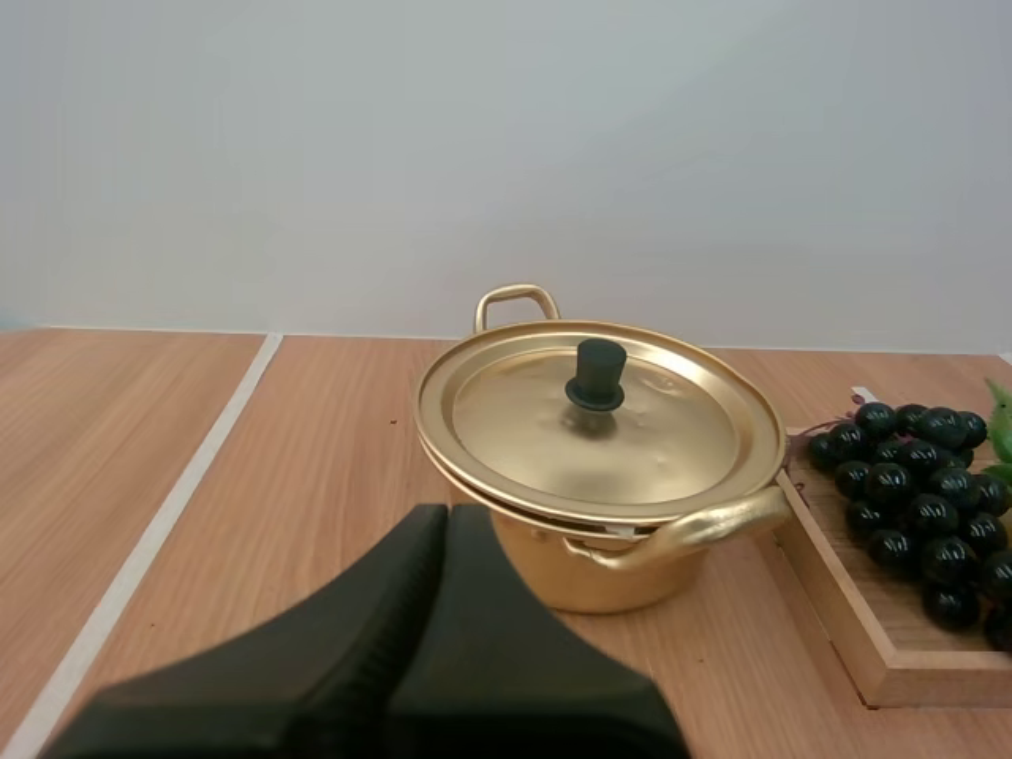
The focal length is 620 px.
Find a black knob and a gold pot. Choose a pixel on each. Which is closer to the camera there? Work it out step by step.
Black knob: at (596, 373), depth: about 27.8 cm
Gold pot: at (601, 475), depth: about 24.7 cm
Depths: 24.7 < 27.8
Answer: gold pot
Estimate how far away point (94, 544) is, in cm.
29.7
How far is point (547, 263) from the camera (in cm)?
47.1
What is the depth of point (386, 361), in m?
0.466
